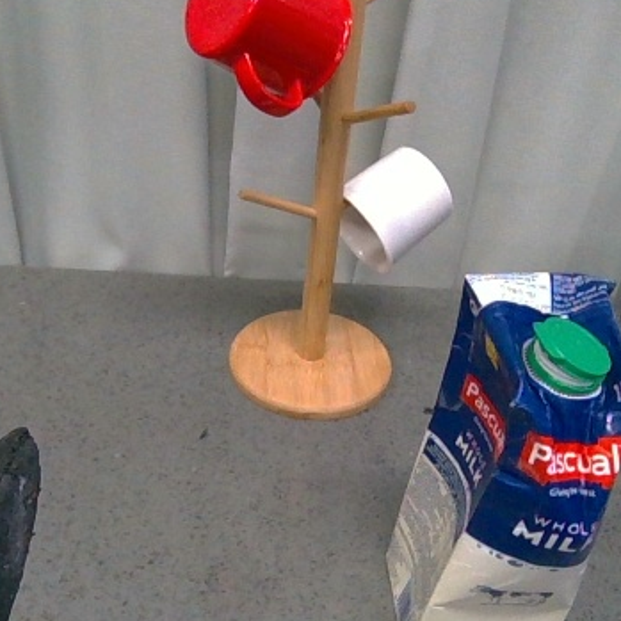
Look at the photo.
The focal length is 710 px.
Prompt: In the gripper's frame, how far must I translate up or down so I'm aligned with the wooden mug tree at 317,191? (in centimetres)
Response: The gripper's vertical error to the wooden mug tree at 317,191, expressed in its own frame, is 9.7 centimetres down.

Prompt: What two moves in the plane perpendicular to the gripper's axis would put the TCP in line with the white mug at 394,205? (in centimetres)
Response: The in-plane displacement from the gripper axis to the white mug at 394,205 amounts to 8.1 centimetres to the right and 10.7 centimetres down.

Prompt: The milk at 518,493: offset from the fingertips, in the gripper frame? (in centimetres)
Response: Using the gripper's own axes, the move from the fingertips to the milk at 518,493 is 9.2 centimetres to the right, 13.3 centimetres down and 13.3 centimetres forward.

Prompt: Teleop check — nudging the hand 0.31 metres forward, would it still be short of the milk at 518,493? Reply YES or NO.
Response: NO

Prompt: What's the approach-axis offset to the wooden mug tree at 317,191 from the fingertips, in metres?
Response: The along-axis distance from the fingertips to the wooden mug tree at 317,191 works out to 0.391 metres.

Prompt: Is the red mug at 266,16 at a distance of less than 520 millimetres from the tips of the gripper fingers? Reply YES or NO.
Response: YES

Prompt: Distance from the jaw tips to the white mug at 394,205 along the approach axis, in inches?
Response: The fingertips would come level with the white mug at 394,205 after a forward move of 15.3 inches.

